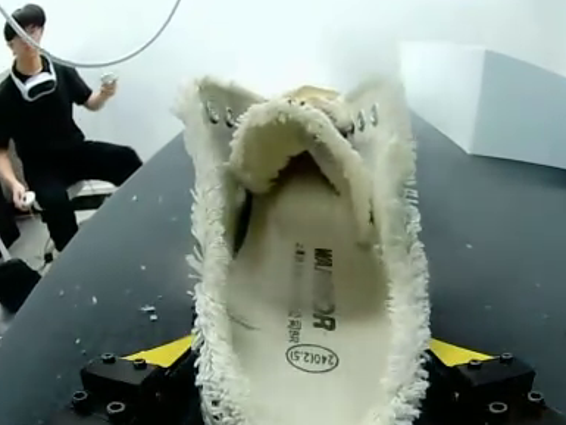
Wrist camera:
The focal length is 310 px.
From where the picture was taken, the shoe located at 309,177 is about 171mm away.
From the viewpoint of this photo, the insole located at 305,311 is 114mm away.
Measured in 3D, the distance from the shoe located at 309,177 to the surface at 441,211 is 122mm.
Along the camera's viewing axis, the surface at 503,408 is 48mm out.
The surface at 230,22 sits 1264mm from the camera.
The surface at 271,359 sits 92mm from the camera.
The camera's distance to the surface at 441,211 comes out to 221mm.
